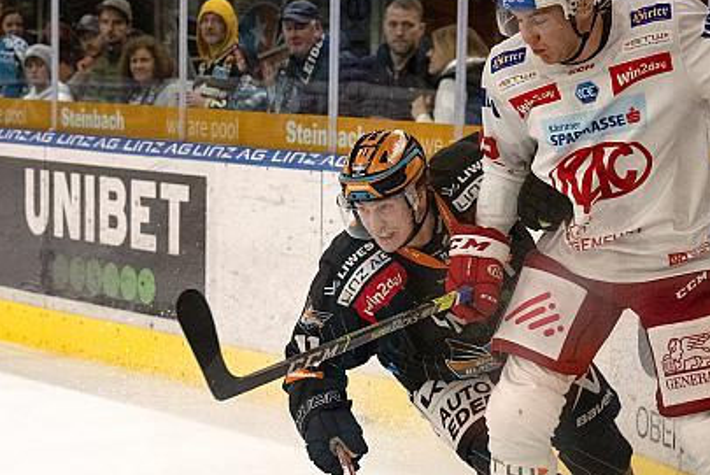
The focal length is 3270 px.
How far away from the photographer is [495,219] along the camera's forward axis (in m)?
5.99

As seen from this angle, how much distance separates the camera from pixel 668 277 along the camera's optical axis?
587 centimetres

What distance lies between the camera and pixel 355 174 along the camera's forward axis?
19.4 ft

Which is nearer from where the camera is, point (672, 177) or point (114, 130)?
point (672, 177)

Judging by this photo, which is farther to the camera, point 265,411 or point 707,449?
point 265,411

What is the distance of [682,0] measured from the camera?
5.77 meters

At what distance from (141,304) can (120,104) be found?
115 centimetres

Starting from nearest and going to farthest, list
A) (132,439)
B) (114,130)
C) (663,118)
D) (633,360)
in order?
(663,118) < (633,360) < (132,439) < (114,130)

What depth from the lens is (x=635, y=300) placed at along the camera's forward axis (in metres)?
5.95

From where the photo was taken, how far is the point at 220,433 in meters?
10.0

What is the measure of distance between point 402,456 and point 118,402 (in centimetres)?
183

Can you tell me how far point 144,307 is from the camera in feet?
40.0

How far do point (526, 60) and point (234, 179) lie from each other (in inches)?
225

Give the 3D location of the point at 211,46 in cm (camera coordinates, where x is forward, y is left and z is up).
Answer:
(1230, 54, 72)

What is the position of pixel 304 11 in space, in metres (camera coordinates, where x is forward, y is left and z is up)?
(11.46, 0.18, 0.79)

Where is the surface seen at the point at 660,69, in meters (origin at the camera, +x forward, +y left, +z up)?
(5.67, -0.53, 0.29)

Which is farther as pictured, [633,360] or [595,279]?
[633,360]

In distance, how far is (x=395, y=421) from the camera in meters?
10.2

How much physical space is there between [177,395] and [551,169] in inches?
214

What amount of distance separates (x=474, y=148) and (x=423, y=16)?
4073 mm

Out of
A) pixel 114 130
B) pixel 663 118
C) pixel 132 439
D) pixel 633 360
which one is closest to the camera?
pixel 663 118

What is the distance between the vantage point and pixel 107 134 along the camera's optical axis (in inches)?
517

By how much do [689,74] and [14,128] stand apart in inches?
338
